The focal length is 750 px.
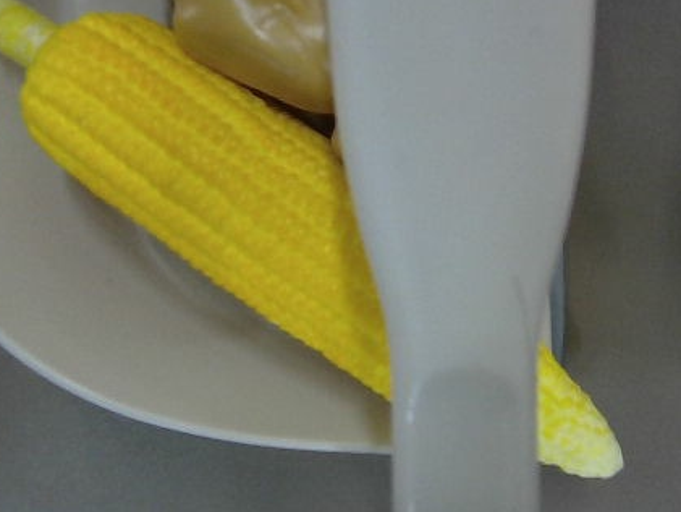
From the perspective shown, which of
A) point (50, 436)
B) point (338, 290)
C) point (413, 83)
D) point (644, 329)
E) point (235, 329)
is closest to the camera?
point (413, 83)

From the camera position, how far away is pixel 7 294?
0.652 ft

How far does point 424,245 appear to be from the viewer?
11.6cm

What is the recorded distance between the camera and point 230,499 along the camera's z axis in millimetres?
264

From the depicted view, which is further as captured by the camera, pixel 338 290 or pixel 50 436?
pixel 50 436

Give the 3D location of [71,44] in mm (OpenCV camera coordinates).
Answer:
(-68, -54, 193)

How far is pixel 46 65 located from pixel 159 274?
0.069 meters

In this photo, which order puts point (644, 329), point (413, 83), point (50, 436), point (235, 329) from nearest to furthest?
point (413, 83) < point (644, 329) < point (235, 329) < point (50, 436)

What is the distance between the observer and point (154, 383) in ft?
0.654

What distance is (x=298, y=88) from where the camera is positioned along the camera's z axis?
178 millimetres

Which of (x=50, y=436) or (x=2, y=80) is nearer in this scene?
(x=2, y=80)

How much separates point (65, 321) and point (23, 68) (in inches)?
2.88

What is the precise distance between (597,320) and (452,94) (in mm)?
114

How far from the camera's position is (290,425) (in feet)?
0.624

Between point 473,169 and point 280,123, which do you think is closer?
point 473,169

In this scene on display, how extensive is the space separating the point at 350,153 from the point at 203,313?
0.120m

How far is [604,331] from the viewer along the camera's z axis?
203 mm

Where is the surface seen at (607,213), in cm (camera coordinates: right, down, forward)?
(7.1, -1.1, 19.5)

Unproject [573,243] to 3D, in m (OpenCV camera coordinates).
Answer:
(0.064, -0.003, 0.201)

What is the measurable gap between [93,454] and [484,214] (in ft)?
0.703

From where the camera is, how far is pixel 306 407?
19.6 cm

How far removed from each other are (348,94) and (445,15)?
19 mm

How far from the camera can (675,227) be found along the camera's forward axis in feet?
0.621
